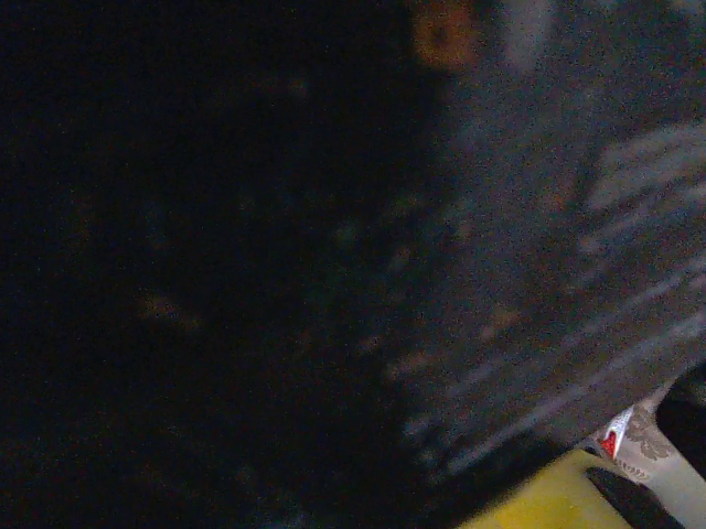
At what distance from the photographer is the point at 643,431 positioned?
0.546m
